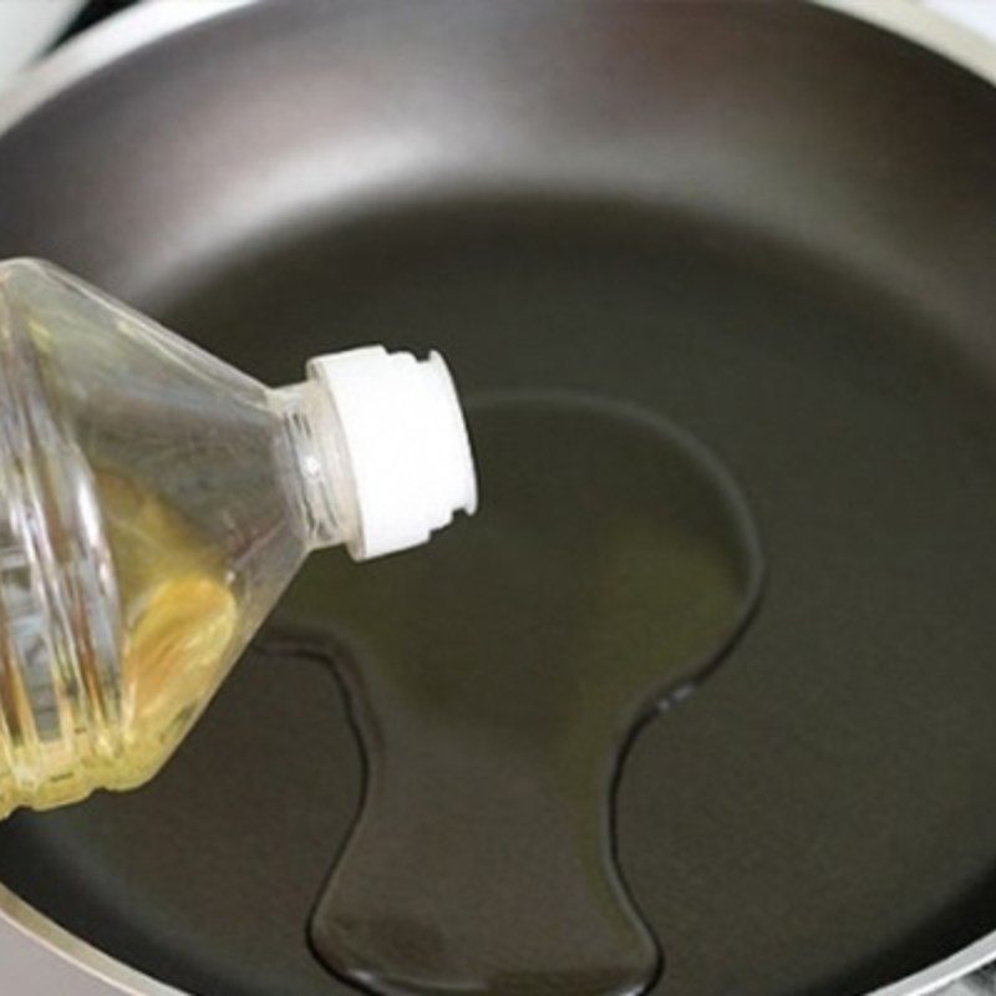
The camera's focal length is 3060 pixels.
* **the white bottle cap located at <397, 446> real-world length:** 3 cm.
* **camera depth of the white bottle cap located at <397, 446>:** 45 cm.
